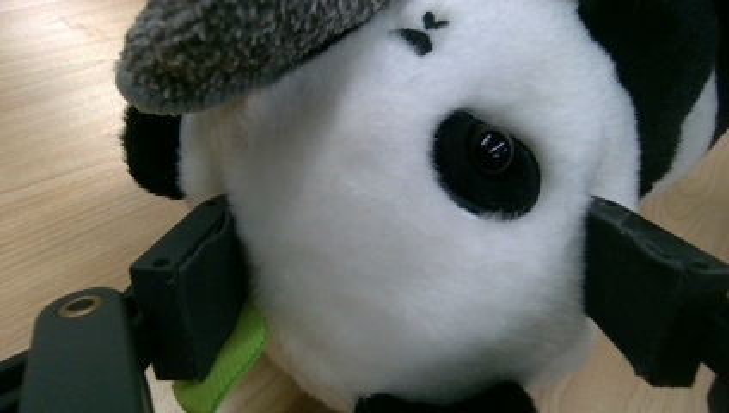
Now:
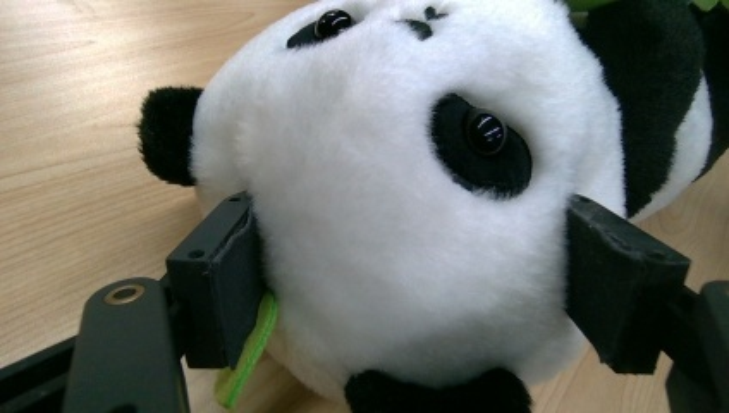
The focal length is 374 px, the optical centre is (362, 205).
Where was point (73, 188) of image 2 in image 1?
[91, 190]
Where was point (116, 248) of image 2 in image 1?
[132, 241]
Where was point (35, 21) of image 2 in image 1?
[52, 47]
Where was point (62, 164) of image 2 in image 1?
[81, 169]
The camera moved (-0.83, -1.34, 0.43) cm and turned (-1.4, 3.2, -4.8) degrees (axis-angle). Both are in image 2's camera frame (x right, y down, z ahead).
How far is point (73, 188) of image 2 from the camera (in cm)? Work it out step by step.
In image 1: (91, 190)
Lens distortion: small
Without the rotation = (91, 190) rotated by (1.4, -3.2, 4.8) degrees = (60, 155)
Shift in y = 155 - 188 = -33 px
Pixels from centre = 155 - 205 = -50 px
Depth = (focal length * move down - pixels from centre * move ahead) / shift = (374 * (-1.34) - (-50) * 0.43) / (-33) = (-501.16 - (-21.5)) / (-33) = -479.66 / (-33) = 14.5 cm
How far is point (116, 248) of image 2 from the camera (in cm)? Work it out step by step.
In image 1: (132, 241)
Lens distortion: small
Without the rotation = (132, 241) rotated by (1.4, -3.2, 4.8) degrees = (101, 212)
Shift in y = 212 - 248 = -36 px
Pixels from centre = 212 - 205 = 7 px
Depth = (focal length * move down - pixels from centre * move ahead) / shift = (374 * (-1.34) - 7 * 0.43) / (-36) = (-501.16 - 3.01) / (-36) = -504.17 / (-36) = 14.0 cm
